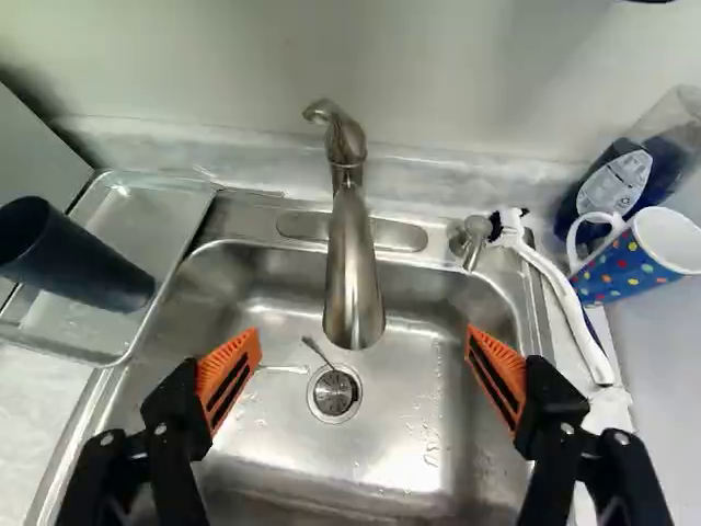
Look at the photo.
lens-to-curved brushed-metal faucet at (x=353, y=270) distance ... 196 millimeters.
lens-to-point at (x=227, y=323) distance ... 553 millimeters.
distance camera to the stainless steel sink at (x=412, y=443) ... 493 millimeters.
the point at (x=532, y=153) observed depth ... 394 millimeters.
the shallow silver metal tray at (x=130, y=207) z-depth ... 477 millimeters.
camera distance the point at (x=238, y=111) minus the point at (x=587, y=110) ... 72 millimeters.
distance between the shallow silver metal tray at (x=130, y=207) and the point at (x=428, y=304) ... 591 millimeters.
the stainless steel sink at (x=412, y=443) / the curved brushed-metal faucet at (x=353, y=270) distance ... 453 millimeters.
